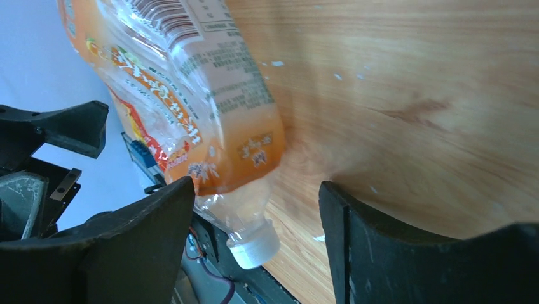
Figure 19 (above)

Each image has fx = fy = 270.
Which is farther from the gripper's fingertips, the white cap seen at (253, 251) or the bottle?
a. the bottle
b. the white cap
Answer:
a
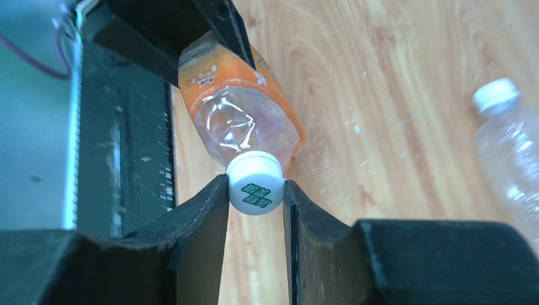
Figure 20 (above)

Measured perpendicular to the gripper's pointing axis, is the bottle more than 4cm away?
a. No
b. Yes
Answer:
a
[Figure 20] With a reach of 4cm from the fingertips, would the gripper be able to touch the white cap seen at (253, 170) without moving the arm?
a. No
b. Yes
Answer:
b
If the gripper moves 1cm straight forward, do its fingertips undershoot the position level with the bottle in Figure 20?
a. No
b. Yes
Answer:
b
